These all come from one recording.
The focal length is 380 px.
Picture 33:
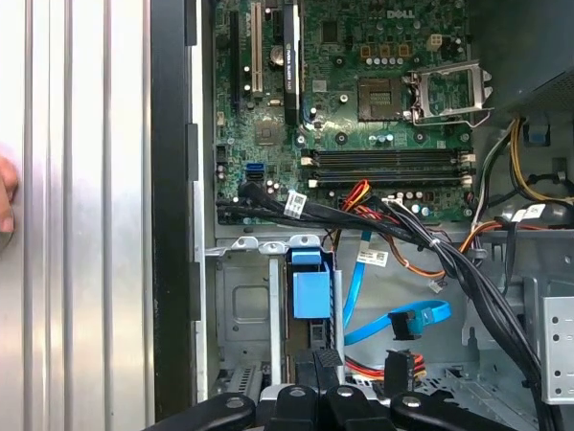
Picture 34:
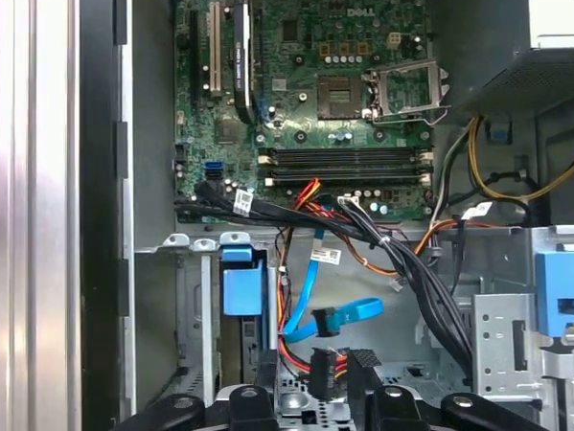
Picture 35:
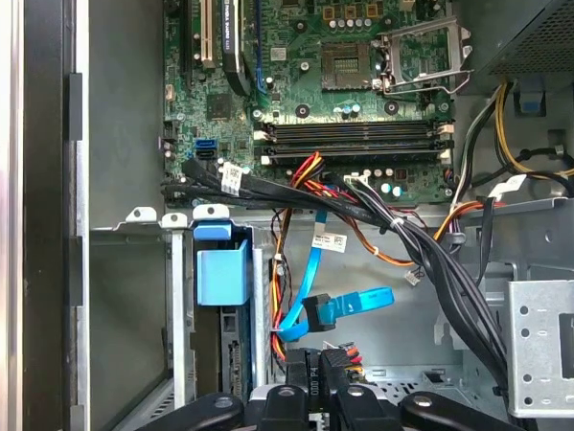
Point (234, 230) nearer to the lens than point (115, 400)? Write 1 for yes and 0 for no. 1
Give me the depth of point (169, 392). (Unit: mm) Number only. 292
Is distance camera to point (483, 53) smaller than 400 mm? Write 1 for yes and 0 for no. 1
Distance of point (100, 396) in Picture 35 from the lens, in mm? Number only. 212
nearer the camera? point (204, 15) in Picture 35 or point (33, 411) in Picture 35 point (33, 411) in Picture 35
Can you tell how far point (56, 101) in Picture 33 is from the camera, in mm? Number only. 383
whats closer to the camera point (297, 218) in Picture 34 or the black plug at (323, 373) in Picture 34 black plug at (323, 373) in Picture 34
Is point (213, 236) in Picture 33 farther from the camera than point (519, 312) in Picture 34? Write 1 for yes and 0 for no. 1
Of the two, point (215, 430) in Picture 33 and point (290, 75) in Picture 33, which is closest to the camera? point (215, 430) in Picture 33
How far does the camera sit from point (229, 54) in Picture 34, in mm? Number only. 363
